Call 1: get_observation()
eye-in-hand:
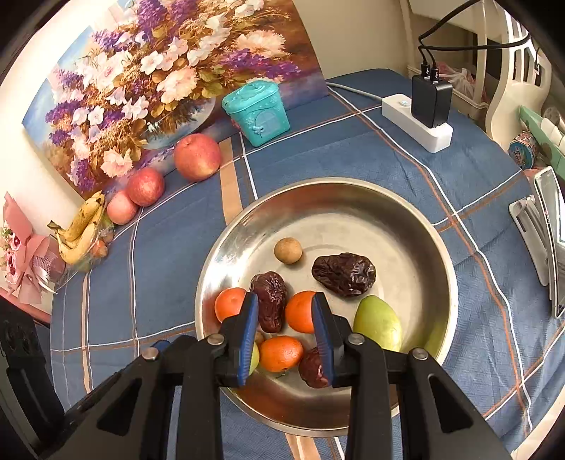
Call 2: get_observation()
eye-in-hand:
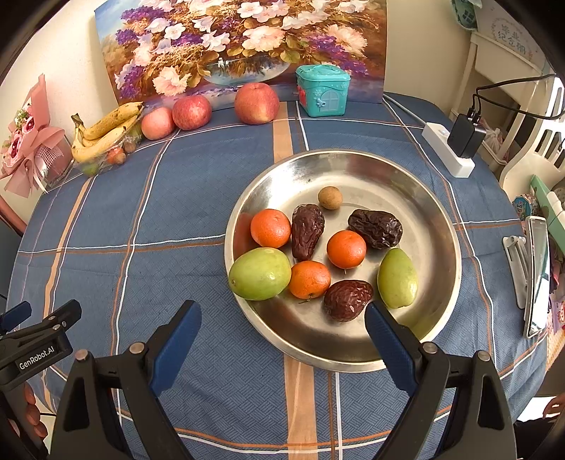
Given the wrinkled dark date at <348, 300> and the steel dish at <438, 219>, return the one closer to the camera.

The wrinkled dark date

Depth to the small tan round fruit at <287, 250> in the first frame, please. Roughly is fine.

0.21 m

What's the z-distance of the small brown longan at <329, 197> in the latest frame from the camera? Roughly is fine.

0.22 m

